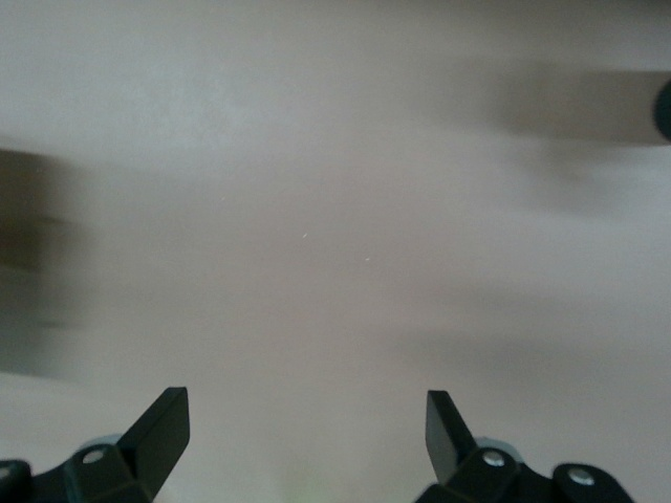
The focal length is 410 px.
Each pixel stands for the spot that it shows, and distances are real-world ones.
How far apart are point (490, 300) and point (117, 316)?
576 millimetres

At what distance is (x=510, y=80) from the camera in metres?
0.547

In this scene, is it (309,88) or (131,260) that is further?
(131,260)

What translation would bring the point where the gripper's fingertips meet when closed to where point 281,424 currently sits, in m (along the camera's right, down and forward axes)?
(-0.081, 0.220, 0.494)

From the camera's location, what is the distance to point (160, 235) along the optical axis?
23.96 inches

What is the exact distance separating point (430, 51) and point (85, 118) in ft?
1.632

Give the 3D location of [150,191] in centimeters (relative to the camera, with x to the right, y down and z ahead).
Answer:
(-27.7, -9.2, 59.7)

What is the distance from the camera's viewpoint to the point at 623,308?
59.8 centimetres

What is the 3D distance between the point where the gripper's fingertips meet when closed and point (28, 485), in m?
0.091

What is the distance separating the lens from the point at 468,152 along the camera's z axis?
56.7 cm

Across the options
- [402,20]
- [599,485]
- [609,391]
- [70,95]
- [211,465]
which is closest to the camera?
[599,485]

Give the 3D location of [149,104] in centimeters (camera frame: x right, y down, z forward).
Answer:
(-26.9, -21.2, 57.4)

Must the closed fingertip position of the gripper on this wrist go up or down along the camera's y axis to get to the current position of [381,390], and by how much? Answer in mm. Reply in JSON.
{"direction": "down", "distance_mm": 157}

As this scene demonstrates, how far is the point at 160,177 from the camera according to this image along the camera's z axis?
59.2 centimetres

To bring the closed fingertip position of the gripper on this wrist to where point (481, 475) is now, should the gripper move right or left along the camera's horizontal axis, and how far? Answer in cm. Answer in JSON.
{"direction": "right", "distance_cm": 4.7}

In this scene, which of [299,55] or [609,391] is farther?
[609,391]

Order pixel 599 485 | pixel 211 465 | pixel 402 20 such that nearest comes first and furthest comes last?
pixel 599 485 → pixel 402 20 → pixel 211 465

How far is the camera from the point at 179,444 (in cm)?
15.7

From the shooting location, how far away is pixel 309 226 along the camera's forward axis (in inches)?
23.47

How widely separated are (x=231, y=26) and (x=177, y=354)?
1.617ft

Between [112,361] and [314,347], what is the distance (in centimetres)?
32.8

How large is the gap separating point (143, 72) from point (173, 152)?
116mm

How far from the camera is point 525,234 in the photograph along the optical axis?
0.584 meters

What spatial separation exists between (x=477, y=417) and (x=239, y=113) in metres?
0.587

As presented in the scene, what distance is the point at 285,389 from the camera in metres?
0.646

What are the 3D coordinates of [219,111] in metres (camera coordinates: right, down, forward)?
(-0.168, -0.200, 0.572)
